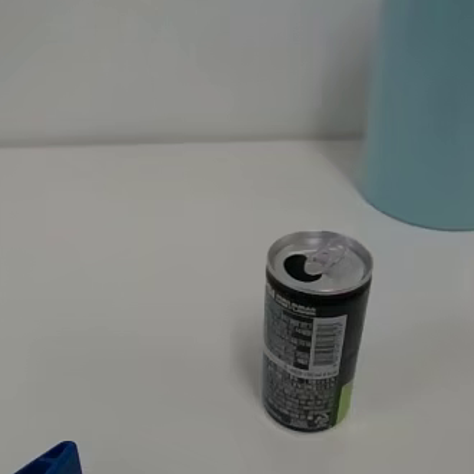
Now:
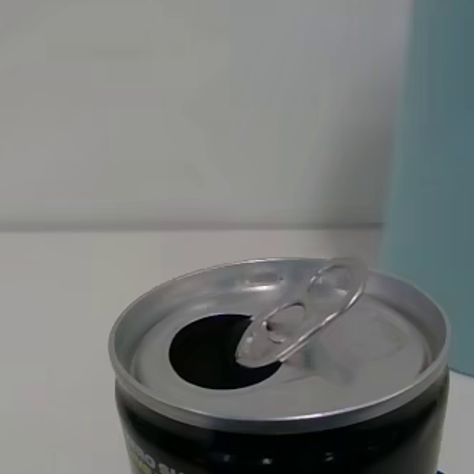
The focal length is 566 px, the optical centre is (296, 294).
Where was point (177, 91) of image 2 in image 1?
[211, 33]
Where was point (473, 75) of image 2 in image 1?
[423, 30]
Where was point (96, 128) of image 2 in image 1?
[150, 62]
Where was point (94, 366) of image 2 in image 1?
[177, 226]
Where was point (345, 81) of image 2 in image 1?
[335, 25]
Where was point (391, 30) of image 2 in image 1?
out of view
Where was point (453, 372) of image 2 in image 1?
[412, 227]
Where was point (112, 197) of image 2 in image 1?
[161, 115]
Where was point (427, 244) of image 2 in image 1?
[395, 140]
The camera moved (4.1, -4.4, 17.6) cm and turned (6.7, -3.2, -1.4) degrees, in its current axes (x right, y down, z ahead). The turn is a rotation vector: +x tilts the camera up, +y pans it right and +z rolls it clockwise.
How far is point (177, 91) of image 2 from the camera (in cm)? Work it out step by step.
In image 1: (211, 33)
Lens distortion: small
Without the rotation = (211, 33) rotated by (-6.7, 3.2, 1.4) degrees = (251, 109)
Shift in x = 251 − 177 = 74 px
Pixels from centre = 251 − 296 = -45 px
Depth = (focal length × move right − pixels from centre × move ahead) ÷ shift = (566 × 4.1 − (-45) × 17.6) ÷ 74 = (2320.6 − (-792)) ÷ 74 = 3112.6 ÷ 74 = 42.1 cm
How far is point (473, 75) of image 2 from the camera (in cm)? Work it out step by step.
In image 1: (423, 30)
Lens distortion: small
Without the rotation = (423, 30) rotated by (-6.7, 3.2, 1.4) degrees = (456, 107)
Shift in y = 107 − 75 = 32 px
Pixels from centre = 107 − 294 = -187 px
Depth = (focal length × move down − pixels from centre × move ahead) ÷ shift = (566 × (-4.4) − (-187) × 17.6) ÷ 32 = (-2490.4 − (-3291.2)) ÷ 32 = 800.8 ÷ 32 = 25.0 cm
